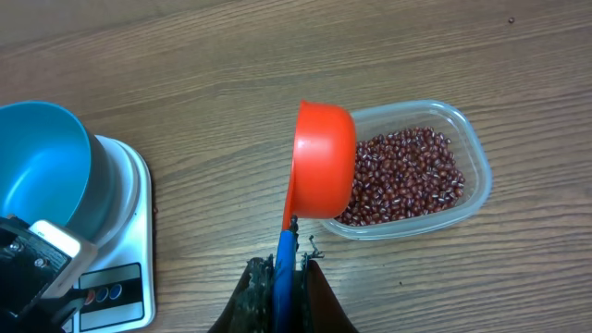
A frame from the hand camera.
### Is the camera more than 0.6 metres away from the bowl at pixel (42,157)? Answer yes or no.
No

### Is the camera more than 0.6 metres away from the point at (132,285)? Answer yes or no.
No

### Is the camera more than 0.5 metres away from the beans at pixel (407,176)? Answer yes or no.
No

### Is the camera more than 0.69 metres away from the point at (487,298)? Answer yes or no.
No

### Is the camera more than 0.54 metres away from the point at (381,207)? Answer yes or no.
No

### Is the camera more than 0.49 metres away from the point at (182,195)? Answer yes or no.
No

